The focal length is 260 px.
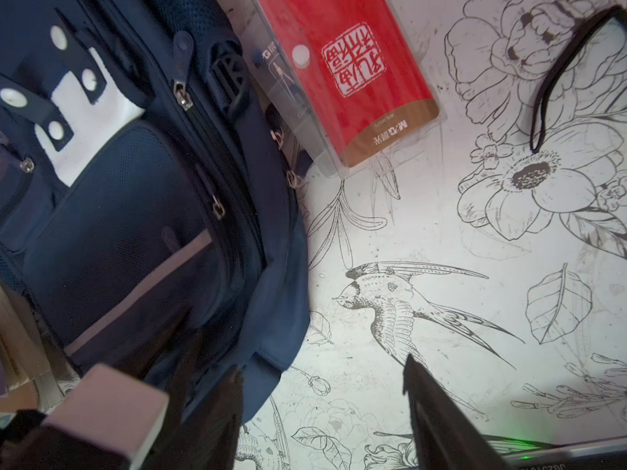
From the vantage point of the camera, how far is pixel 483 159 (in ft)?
0.600

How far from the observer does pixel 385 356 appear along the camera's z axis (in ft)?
0.777

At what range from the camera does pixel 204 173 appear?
194 millimetres

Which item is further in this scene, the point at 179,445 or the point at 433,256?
the point at 433,256

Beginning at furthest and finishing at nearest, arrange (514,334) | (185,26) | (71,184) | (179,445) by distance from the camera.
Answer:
(71,184)
(514,334)
(185,26)
(179,445)

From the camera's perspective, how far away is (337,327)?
0.246m

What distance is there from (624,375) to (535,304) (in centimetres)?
7.4

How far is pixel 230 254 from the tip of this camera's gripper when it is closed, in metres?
0.121

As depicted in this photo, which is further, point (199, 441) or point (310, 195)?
point (310, 195)

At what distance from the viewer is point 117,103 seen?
196 millimetres

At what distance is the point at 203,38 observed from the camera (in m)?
0.175

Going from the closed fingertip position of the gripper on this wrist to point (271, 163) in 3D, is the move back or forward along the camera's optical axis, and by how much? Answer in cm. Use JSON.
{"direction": "forward", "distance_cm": 9.2}

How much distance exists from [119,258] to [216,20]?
0.614 feet

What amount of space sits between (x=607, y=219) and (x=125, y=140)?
340 mm

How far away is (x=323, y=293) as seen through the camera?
24.3cm

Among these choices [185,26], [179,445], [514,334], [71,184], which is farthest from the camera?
[71,184]

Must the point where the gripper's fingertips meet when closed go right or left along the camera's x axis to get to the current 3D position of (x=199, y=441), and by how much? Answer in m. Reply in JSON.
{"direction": "left", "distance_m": 0.030}

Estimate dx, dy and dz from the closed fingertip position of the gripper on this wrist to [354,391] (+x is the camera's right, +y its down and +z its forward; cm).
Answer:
(3.7, 9.1, 15.9)

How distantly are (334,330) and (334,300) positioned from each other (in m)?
0.028

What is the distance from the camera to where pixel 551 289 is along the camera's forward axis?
0.610ft

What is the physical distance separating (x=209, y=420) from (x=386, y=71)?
7.94 inches

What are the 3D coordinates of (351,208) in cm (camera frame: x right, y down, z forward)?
(3.2, -2.1, 21.9)

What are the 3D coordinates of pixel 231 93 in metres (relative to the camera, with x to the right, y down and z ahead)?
(-0.056, -0.090, 0.180)

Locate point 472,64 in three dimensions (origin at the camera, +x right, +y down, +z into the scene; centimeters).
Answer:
(10.8, -10.9, 17.3)

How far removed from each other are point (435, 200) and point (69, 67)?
0.289 m

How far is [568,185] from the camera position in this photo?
0.170m

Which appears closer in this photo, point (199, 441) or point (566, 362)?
point (199, 441)
